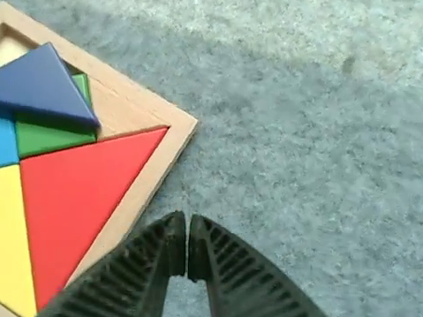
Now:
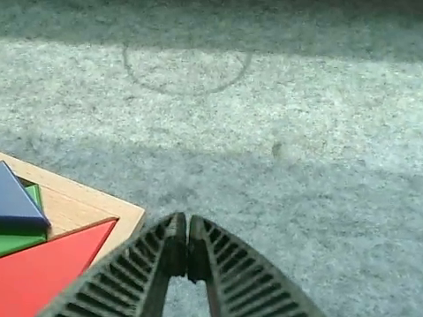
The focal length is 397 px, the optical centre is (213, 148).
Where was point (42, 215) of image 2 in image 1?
[92, 114]
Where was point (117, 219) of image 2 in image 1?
[168, 127]
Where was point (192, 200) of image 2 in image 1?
[246, 113]
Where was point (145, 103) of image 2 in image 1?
out of view
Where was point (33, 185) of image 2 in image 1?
[82, 75]
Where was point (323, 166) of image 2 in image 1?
[395, 93]
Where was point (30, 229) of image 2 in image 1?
[80, 126]
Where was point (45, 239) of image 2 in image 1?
[95, 139]
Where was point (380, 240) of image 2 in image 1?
out of view
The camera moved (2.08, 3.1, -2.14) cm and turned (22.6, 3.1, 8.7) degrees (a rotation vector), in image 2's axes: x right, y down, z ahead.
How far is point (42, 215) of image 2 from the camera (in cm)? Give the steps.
Same point in image 1: (92, 114)
Lens distortion: small
Corrected for the turn = (92, 114) rotated by (-22.6, -3.1, -8.7) degrees = (69, 298)
Disparity in y = 298 − 215 = 83 px
Pixels from centre = 298 − 148 = 150 px
Depth = (focal length × move down − pixels from centre × move ahead) / disparity = (397 × 3.1 − 150 × (-2.14)) / 83 = (1230.7 − (-321)) / 83 = 1551.7 / 83 = 18.7 cm
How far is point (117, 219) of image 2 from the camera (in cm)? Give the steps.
Same point in image 1: (168, 127)
Lens distortion: small
Corrected for the turn = (168, 127) rotated by (-22.6, -3.1, -8.7) degrees = (152, 299)
Disparity in y = 299 − 219 = 80 px
Pixels from centre = 299 − 148 = 151 px
Depth = (focal length × move down − pixels from centre × move ahead) / disparity = (397 × 3.1 − 151 × (-2.14)) / 80 = (1230.7 − (-323.14)) / 80 = 1553.84 / 80 = 19.4 cm
